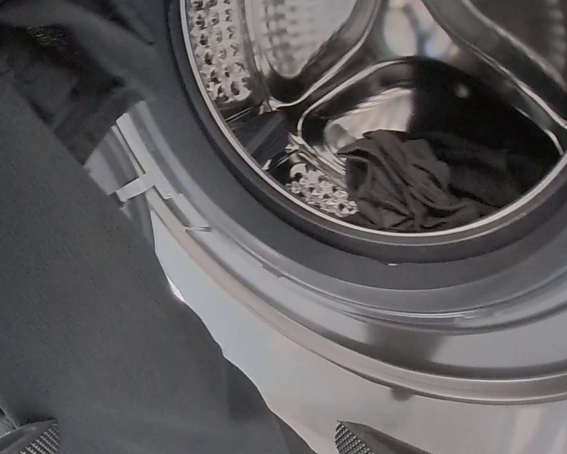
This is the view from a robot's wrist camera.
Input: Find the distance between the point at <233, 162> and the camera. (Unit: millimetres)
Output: It's about 294 mm away.
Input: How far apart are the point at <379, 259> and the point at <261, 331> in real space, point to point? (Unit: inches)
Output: Approximately 5.8 in.
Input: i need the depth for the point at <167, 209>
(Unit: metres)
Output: Around 0.306 m.
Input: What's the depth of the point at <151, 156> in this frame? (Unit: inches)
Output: Looks like 10.5 in.
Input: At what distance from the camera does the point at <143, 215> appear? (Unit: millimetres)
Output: It's about 279 mm away.
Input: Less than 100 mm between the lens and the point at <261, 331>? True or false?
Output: False.
